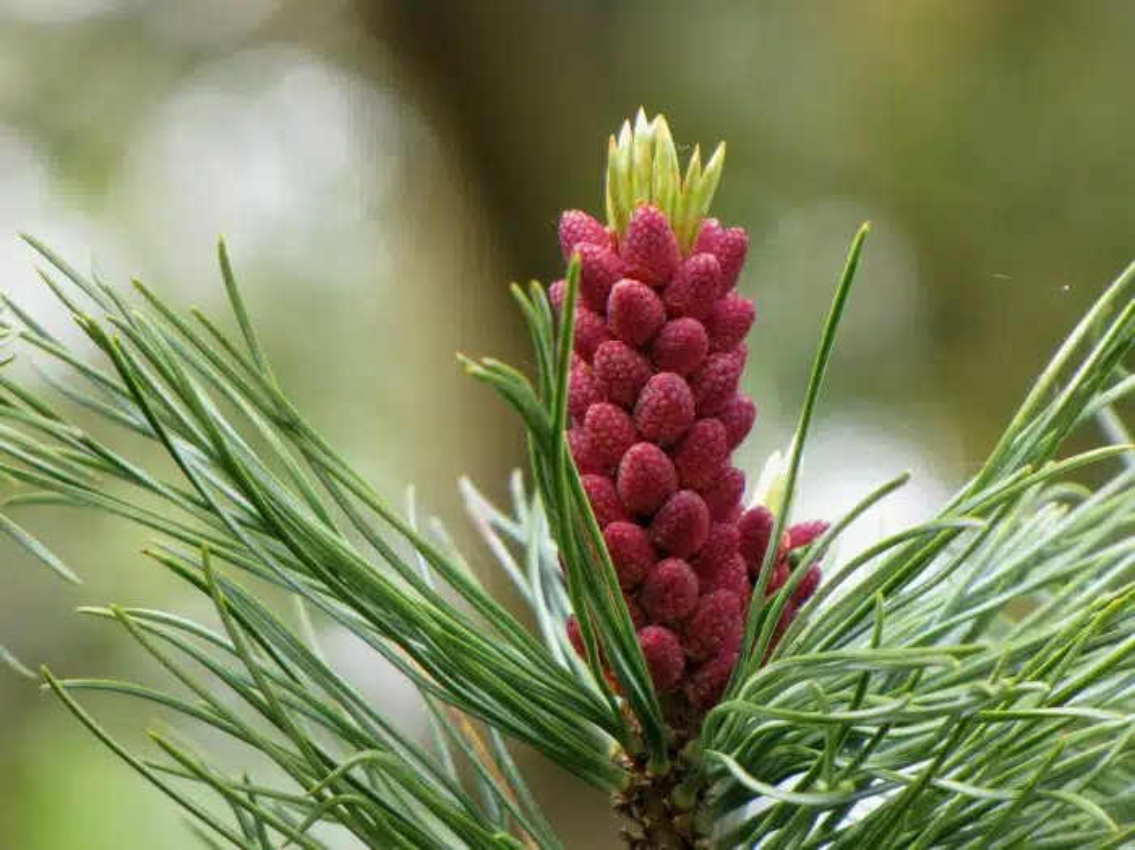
what length is the male pine cone seen at (672, 442)
Answer: 50 mm
Tell me how wide the male pine cone seen at (672, 442) is.
Answer: 18 mm
Let me know the depth of the male pine cone seen at (672, 442).
Answer: 189 mm
